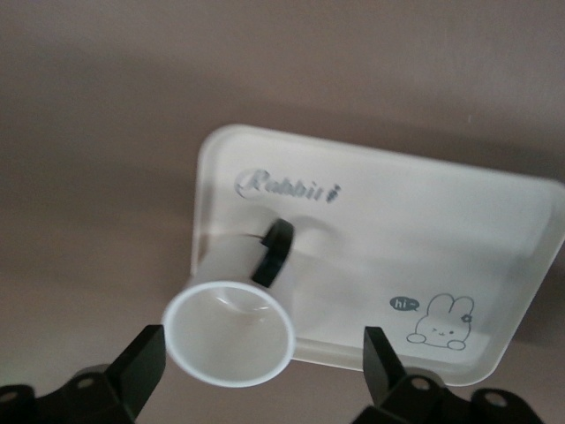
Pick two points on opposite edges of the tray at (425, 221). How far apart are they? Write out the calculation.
True span ≈ 31.4 cm
Opposite edges: (193, 229), (537, 290)
Span in pixels = sqrt((537 - 193)^2 + (290 - 229)^2) = 349 px
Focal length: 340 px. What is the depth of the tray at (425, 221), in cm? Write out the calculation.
Depth = focal length * true span / span in pixels = 340 * 31.4 / 349 = 30.6 cm
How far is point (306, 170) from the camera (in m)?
0.283
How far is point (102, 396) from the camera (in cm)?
9.8
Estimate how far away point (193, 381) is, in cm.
38.2
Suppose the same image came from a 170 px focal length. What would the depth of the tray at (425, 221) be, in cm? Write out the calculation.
Depth = focal length * true span / span in pixels = 170 * 31.4 / 349 = 15.3 cm
